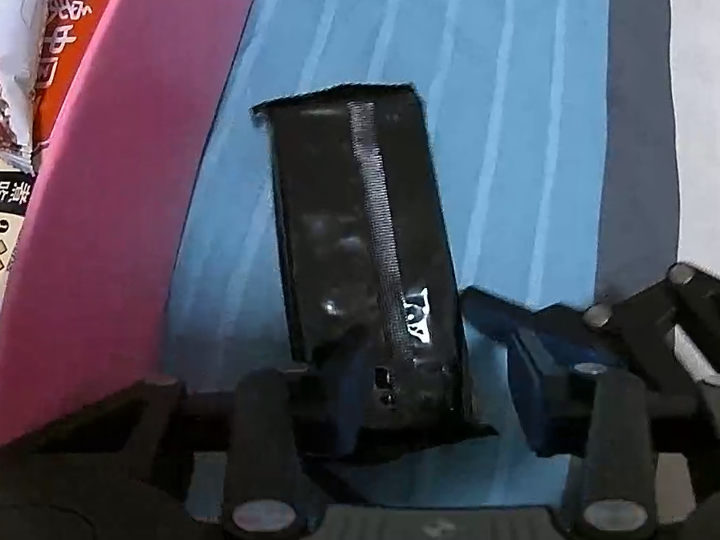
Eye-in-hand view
Hey, how wide's the black snack pack at [368, 270]? Report lengths in inches. Round it. Use a full sentence.
The real width of the black snack pack at [368, 270] is roughly 2 inches.
If I'm looking through this camera, how far away is the bed cover? Report lengths in inches. Round it. Use a full sentence.
From the viewpoint of this photo, the bed cover is 10 inches away.
